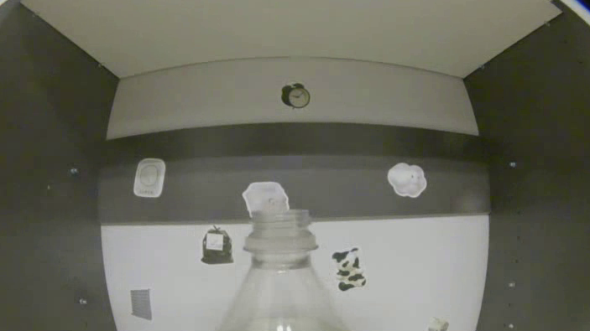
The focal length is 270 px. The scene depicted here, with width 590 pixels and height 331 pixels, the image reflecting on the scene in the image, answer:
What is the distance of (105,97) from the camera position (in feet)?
0.854

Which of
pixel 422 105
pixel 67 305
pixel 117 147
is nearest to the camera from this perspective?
pixel 67 305

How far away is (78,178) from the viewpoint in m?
0.213

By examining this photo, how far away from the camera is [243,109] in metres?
0.262

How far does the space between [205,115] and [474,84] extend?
33.8 cm

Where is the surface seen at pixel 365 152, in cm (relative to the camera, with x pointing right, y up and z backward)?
(6.9, 1.6, -25.9)

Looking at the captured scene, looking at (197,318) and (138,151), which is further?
(138,151)

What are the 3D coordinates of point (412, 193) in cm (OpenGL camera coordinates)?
(11.9, -2.8, -25.3)

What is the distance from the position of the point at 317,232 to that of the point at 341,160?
8.1 cm

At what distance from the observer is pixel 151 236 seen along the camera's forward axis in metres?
0.223

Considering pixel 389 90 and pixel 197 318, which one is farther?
pixel 389 90

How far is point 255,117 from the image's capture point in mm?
260

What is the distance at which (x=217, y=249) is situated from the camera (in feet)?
0.742

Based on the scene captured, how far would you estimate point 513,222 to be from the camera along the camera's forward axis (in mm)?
219

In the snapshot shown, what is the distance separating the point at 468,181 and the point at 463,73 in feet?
0.597

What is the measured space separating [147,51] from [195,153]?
16.3 cm

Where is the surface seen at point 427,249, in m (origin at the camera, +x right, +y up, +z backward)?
(0.139, -0.092, -0.240)

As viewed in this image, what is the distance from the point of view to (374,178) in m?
0.253

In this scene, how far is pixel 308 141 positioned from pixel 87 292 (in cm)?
29.1

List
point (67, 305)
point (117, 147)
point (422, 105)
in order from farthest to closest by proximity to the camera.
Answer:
point (422, 105), point (117, 147), point (67, 305)

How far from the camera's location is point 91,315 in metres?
0.177

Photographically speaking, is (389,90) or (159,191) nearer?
(159,191)

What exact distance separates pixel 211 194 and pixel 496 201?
31.9cm
